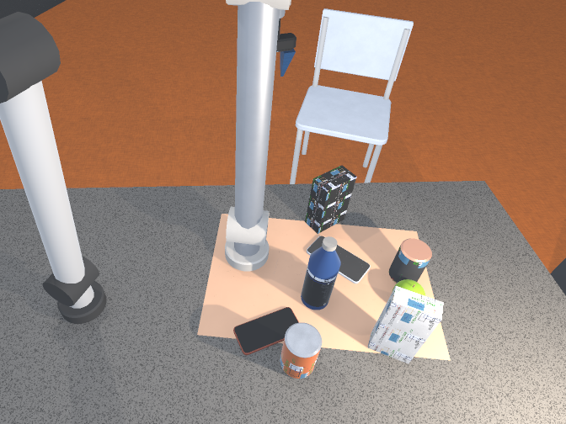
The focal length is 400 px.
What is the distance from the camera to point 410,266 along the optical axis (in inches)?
38.75

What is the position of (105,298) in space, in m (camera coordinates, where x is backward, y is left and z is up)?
(-0.920, 0.417, -0.203)

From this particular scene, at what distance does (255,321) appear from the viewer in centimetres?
92.4

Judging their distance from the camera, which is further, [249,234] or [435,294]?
[435,294]

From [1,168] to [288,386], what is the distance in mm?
2192

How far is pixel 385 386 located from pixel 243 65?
2.297 ft

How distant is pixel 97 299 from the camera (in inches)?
35.05

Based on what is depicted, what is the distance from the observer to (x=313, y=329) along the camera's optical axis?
2.672 ft

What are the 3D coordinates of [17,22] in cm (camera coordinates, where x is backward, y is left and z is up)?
(-44.4, 30.7, 22.0)

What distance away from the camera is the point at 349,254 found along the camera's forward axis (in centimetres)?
109.1

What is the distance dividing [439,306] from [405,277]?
0.23 meters

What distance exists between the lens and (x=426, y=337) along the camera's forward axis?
81.6cm

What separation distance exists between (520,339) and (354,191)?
1.890ft

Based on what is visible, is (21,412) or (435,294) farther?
(435,294)

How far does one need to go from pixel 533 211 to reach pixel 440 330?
1733mm

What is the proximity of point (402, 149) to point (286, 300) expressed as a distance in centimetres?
193.4

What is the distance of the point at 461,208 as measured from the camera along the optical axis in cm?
127.4

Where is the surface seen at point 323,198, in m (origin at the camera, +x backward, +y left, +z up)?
(-1.052, -0.102, 0.036)

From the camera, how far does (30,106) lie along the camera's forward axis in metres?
0.49

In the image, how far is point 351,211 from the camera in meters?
1.22
